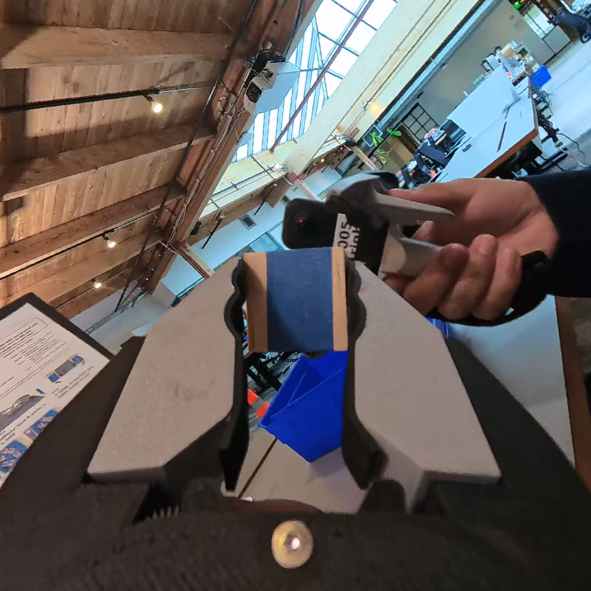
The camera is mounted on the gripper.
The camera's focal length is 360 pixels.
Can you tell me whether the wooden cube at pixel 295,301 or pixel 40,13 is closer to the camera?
the wooden cube at pixel 295,301
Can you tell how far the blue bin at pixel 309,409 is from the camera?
roughly 0.504 m
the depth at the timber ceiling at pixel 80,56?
roughly 2.584 m
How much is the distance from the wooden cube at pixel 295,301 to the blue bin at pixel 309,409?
roughly 0.404 m
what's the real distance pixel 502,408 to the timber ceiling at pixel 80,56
roughly 3.450 m
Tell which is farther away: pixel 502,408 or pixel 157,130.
pixel 157,130
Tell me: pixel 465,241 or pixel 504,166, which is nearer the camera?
pixel 465,241
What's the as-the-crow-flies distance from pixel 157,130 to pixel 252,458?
roughly 4.774 m
